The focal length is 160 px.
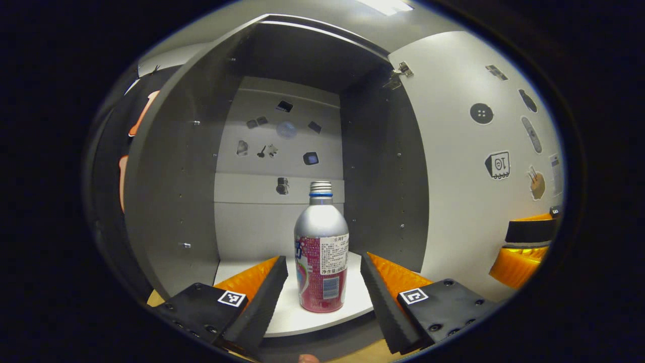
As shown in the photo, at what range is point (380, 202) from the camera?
0.343 metres

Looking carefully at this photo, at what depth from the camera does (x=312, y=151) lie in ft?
1.482

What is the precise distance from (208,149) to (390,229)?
16.23 inches

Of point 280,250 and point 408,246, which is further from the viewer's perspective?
point 280,250

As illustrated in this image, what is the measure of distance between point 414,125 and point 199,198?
0.417 meters

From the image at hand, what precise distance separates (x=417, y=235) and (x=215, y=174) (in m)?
0.450

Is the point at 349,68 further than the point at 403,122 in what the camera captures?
Yes

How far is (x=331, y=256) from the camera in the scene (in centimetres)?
15.3

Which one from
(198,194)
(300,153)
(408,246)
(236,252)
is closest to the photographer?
(198,194)

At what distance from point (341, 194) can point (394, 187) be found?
18.7cm

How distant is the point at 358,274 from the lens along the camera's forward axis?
0.276m

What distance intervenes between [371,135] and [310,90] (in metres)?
0.305

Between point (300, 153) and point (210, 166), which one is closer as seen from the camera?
point (210, 166)

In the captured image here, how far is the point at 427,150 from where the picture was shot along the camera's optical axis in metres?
0.230

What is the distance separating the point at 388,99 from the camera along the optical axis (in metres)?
0.317

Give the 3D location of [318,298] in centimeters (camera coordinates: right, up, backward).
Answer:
(-0.4, -15.7, -14.5)

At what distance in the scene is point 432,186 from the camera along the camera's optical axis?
221 mm

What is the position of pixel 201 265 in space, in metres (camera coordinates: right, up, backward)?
(-0.182, -0.142, -0.159)

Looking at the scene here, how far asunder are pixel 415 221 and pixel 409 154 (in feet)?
0.476

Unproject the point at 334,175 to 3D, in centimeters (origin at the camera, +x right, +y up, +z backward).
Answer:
(3.8, 2.5, -47.4)

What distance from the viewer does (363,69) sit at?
1.128 feet

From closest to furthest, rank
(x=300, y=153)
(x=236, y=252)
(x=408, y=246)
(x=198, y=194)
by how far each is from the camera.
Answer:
(x=198, y=194) < (x=408, y=246) < (x=236, y=252) < (x=300, y=153)

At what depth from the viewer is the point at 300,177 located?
423 mm
